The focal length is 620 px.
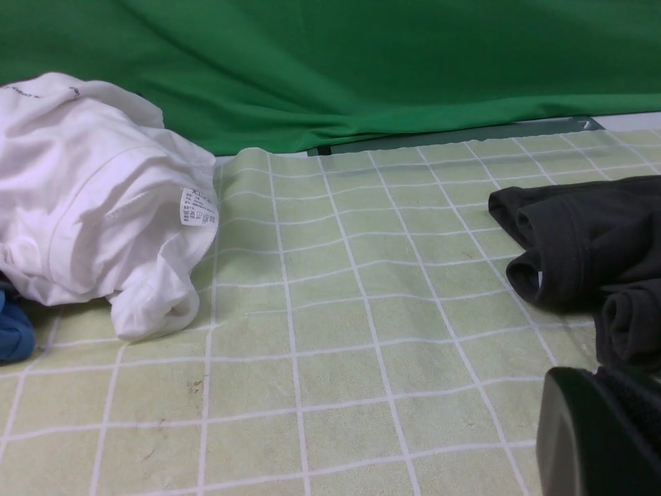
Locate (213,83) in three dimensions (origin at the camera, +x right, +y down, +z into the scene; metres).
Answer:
(-0.114, -0.160, 0.613)

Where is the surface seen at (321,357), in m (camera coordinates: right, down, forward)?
(-0.005, 0.061, 0.346)

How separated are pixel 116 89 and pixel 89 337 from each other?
190 mm

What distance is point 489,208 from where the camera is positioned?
0.49 m

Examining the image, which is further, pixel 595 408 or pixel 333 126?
pixel 333 126

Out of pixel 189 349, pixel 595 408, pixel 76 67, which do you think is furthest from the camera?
pixel 76 67

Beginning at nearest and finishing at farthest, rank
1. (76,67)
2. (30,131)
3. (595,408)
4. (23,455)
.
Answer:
(595,408), (23,455), (30,131), (76,67)

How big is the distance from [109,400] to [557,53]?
533 millimetres

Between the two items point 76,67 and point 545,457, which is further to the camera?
point 76,67

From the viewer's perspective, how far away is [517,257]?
1.270 feet

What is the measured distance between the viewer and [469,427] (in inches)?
11.80

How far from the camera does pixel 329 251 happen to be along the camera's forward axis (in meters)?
0.44

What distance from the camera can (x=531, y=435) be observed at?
0.30 metres

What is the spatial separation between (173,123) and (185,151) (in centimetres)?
14.4

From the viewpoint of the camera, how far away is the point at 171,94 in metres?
0.61

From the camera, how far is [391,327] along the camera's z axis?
36.5 cm

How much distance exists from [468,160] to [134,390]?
368mm

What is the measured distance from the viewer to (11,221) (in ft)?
1.27

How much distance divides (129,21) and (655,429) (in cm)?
58.7

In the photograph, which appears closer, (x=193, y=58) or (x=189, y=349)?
(x=189, y=349)

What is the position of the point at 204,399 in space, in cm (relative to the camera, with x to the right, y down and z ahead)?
(-6.5, 7.8, 32.2)

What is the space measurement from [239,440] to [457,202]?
28.1 centimetres

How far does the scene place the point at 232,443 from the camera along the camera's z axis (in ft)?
0.98
